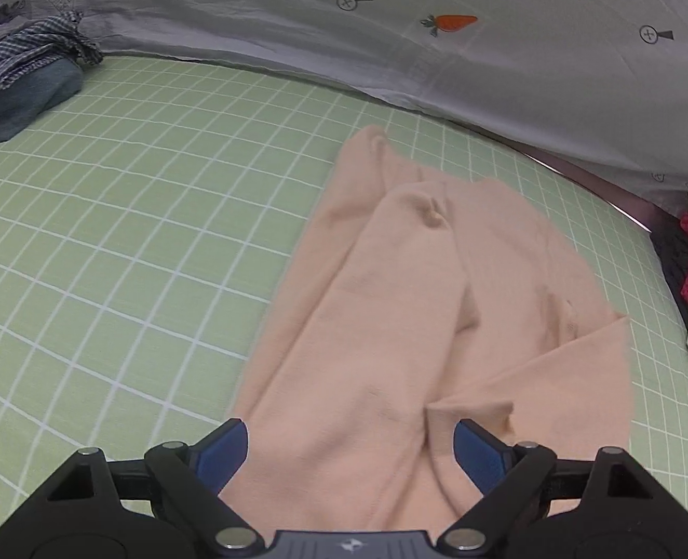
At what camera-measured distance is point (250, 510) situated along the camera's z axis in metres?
0.171

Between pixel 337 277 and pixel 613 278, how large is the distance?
0.382 meters

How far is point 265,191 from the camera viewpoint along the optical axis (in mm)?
344

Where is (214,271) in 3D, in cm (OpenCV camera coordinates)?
(-9.7, -0.7, 27.8)

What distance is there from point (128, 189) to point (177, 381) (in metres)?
0.198

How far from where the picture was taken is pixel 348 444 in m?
0.204

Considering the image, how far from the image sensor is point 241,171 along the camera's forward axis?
13.99 inches

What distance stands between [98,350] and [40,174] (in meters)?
0.243

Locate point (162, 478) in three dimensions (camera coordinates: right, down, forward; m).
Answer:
(-0.042, 0.044, 0.072)

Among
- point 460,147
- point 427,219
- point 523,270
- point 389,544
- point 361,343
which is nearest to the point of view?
point 389,544

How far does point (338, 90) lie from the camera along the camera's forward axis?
51.7 centimetres

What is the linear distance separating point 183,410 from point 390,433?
12.6 centimetres

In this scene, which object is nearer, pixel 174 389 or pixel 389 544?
pixel 389 544

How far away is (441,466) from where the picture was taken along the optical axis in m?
0.216

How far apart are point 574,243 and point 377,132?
10.94 inches

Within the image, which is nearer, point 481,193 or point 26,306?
point 26,306

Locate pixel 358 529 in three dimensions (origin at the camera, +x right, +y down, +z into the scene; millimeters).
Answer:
(7, 134, 178)

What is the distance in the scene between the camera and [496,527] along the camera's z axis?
57mm

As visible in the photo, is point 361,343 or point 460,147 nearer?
point 361,343

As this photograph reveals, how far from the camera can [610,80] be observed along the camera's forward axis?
39.0cm

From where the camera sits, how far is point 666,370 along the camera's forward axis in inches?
13.49

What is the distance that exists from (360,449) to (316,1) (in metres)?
0.553

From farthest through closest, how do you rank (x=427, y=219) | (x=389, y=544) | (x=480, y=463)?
1. (x=427, y=219)
2. (x=480, y=463)
3. (x=389, y=544)
